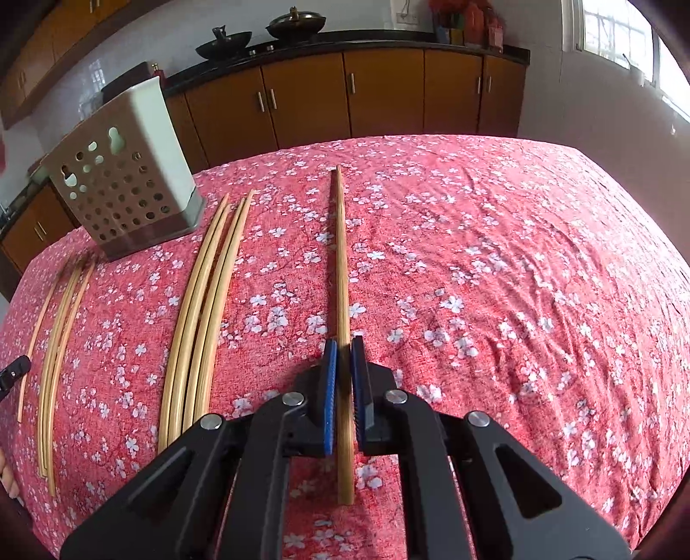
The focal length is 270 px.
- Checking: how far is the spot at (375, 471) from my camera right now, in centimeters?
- Maybe 9.3 cm.
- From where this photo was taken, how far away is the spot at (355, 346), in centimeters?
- 10.4 cm.
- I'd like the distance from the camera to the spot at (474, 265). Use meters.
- It's about 0.162 m away.
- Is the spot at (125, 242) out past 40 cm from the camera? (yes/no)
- No.
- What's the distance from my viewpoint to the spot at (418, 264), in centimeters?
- Roughly 16.6 cm from the viewpoint.
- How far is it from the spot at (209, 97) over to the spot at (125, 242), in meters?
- Approximately 1.162 m.
